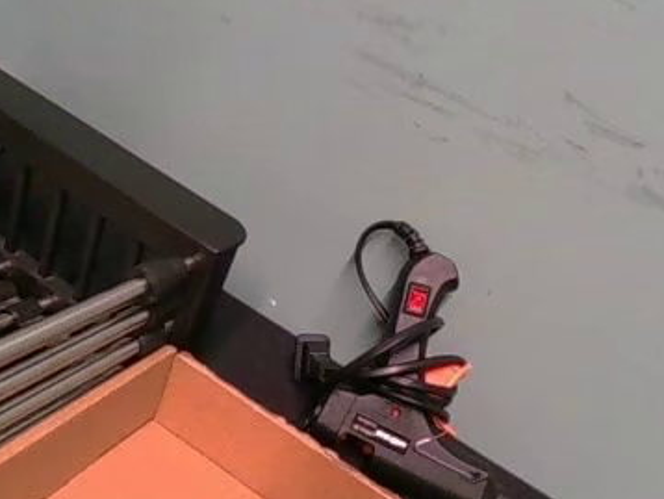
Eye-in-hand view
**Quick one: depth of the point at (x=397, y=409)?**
33.4cm.

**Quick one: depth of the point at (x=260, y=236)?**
41.1cm.

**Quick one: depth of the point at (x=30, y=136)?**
32.2cm.

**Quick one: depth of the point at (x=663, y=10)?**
29.4cm.

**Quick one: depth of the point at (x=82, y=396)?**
27.1cm.

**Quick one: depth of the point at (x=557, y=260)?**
33.7cm.

